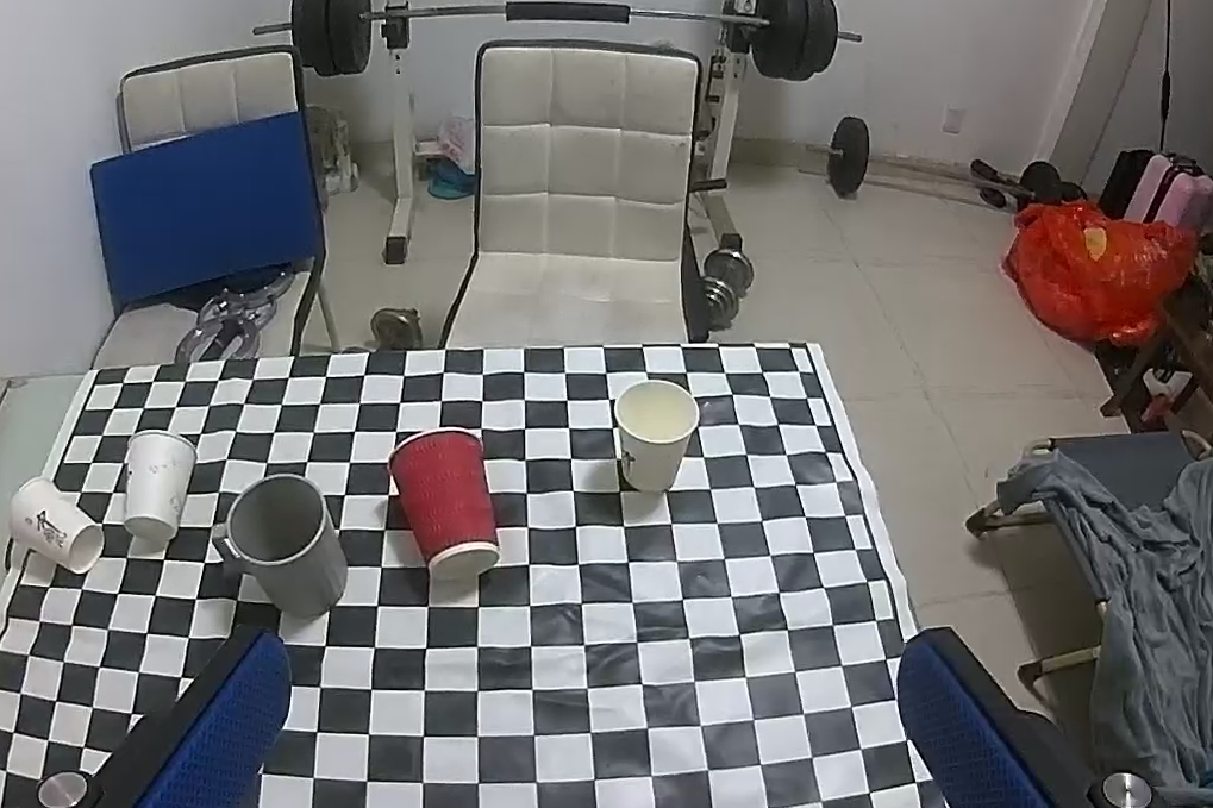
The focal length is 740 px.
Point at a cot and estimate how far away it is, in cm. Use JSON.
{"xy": [1182, 602], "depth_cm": 114.4}
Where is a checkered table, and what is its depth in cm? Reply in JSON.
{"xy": [551, 757], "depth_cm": 51.3}
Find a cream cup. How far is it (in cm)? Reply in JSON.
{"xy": [652, 436], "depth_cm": 61.8}
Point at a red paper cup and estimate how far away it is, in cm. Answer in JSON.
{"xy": [448, 502], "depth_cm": 57.9}
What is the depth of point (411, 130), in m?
2.085
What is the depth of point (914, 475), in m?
1.624
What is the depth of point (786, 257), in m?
2.152
